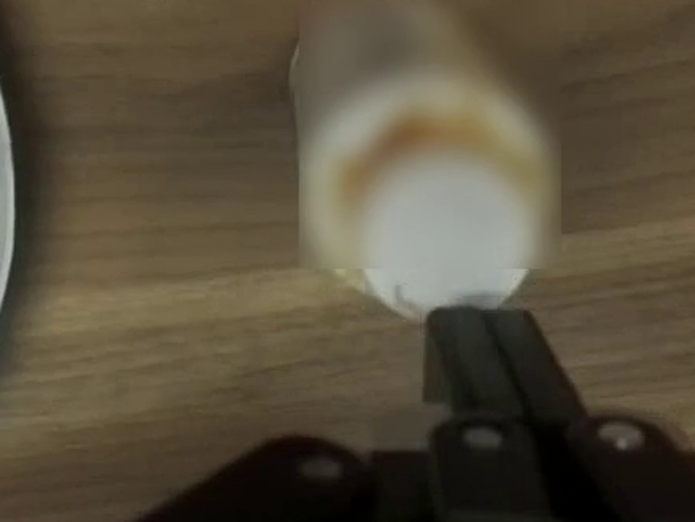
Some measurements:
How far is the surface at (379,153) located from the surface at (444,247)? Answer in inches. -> 0.7 inches
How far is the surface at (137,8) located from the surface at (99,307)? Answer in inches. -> 2.9 inches
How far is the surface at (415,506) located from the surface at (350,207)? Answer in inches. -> 2.5 inches
